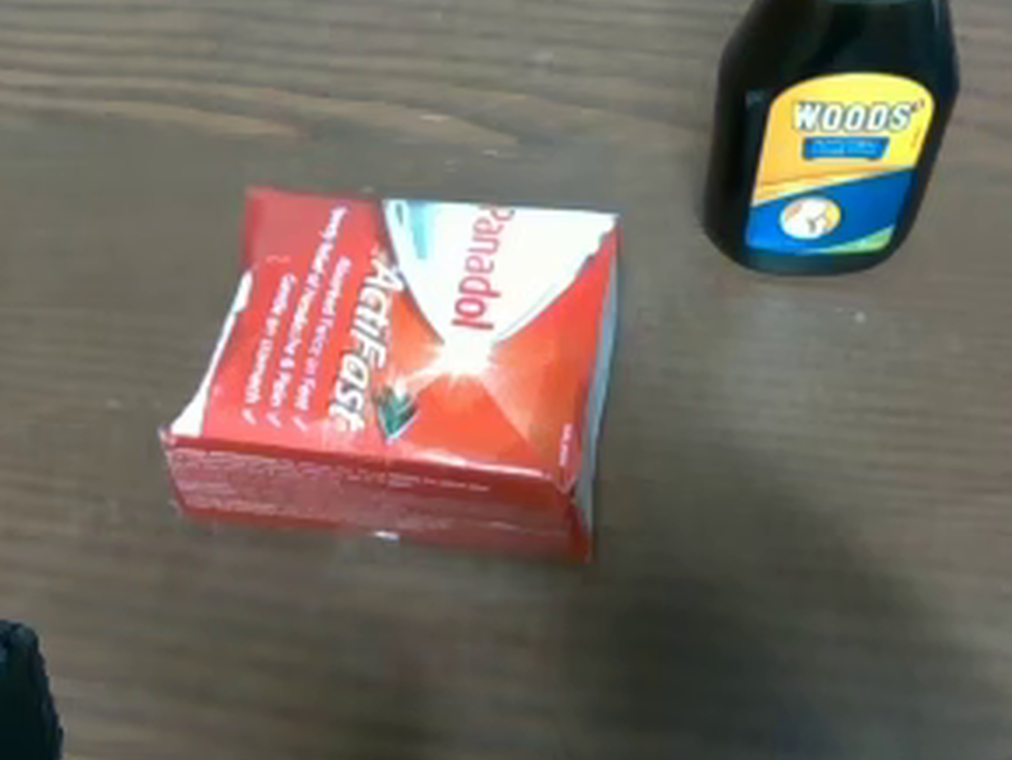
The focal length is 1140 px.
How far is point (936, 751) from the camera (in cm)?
20.9
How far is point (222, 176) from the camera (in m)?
0.308
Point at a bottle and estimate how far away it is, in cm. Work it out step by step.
Position in the image: (838, 75)
Edges: (755, 3), (958, 71)
Apparent span = sqrt((958 - 755)^2 + (71 - 3)^2) = 214 px
Actual span ≈ 4.5 cm
Depth = focal length * actual span / apparent span = 1140 * 4.5 / 214 = 24.0 cm
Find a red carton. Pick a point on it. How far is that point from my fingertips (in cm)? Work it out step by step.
Where the fingertips would meet: pixel (552, 673), depth ≈ 9.5 cm
Red carton: pixel (393, 411), depth ≈ 21.9 cm
Ahead = object depth - fingertip depth = 21.9 - 9.5 = 12.4 cm
Right of the fingertips ≈ -3.2 cm
Down from the fingertips ≈ -0.7 cm
Total distance = sqrt(ahead^2 + right^2 + down^2) = sqrt(12.4^2 + (-3.2)^2 + (-0.7)^2) = 12.8 cm
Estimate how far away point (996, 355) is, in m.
0.267
